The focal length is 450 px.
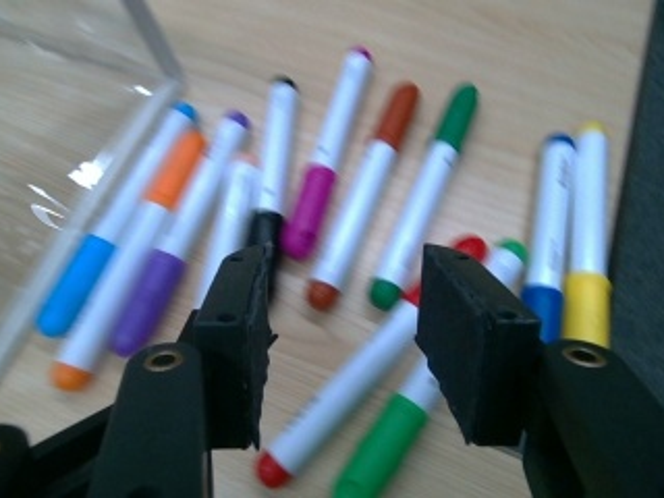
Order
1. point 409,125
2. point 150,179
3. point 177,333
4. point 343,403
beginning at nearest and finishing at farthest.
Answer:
point 343,403
point 177,333
point 150,179
point 409,125

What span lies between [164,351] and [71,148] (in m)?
0.219

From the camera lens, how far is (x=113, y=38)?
0.278m

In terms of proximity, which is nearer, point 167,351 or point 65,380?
point 167,351

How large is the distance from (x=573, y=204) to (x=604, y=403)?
18.1cm

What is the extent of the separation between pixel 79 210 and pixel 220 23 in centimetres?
15.4

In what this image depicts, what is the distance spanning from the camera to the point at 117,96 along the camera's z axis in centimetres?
25.7

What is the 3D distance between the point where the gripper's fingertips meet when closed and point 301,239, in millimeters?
94

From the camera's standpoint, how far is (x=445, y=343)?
0.284ft

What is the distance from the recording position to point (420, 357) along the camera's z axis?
0.197 metres

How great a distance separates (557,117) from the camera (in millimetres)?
256

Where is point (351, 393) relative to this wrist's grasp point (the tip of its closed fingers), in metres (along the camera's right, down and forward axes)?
(0.005, 0.050, 0.063)

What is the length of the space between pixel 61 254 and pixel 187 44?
0.501 feet

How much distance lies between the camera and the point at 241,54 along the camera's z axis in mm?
273

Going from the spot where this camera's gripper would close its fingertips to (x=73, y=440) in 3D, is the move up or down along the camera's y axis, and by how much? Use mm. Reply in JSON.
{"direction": "down", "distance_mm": 20}

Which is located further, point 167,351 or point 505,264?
point 505,264

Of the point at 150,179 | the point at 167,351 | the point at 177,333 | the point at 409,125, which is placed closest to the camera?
the point at 167,351

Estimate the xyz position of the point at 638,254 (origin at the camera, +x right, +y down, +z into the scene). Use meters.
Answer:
(0.615, 0.010, 0.940)

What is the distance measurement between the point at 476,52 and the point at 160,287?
227mm

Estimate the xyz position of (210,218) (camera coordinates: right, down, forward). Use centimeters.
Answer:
(-6.0, -1.5, 21.9)

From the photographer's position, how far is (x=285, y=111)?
23.7 centimetres

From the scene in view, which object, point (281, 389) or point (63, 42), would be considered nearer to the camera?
point (281, 389)

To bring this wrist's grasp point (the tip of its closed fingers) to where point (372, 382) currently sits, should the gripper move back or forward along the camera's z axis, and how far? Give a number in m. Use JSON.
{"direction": "forward", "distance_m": 0.068}

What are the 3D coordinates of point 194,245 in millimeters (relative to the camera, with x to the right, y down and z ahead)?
(-67, -2, 214)

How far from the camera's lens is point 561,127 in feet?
0.831

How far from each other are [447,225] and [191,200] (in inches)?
4.89

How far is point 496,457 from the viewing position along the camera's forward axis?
179mm
